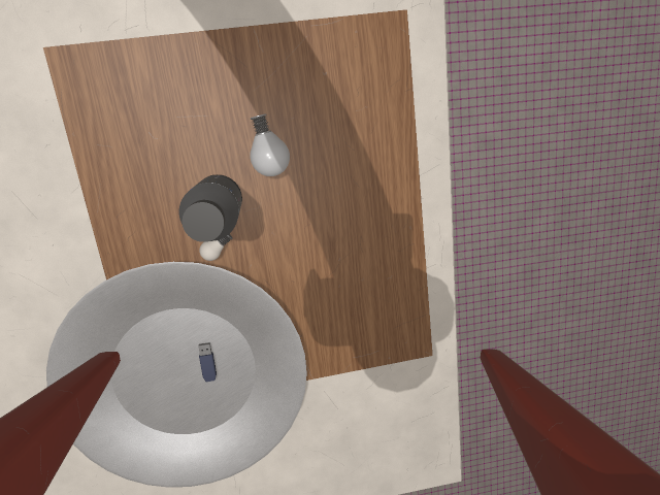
**Question:** Depth of the bulb seen at (x=267, y=150) from the viewer?
**Answer:** 418 mm

**Question:** I want to know how far the bottle seen at (x=210, y=208) is from the camera.
**Answer:** 331 mm

**Question:** How far is the spot at pixel (x=461, y=372) from where the picture was taken?
**Answer:** 1524 mm

**Question:** How far back from the lens is the plate seen at (x=165, y=378)?
**Answer:** 492 mm

**Question:** Which is the closer of the two, the USB stick seen at (x=207, y=362) or the spot at pixel (x=576, y=79)?
**Answer:** the USB stick seen at (x=207, y=362)

**Question:** Quick one: depth of the spot at pixel (x=353, y=312)?
**Answer:** 511 mm

**Question:** Camera-wise, the spot at pixel (x=600, y=290) or the spot at pixel (x=46, y=309), which is closer?
**Answer:** the spot at pixel (x=46, y=309)

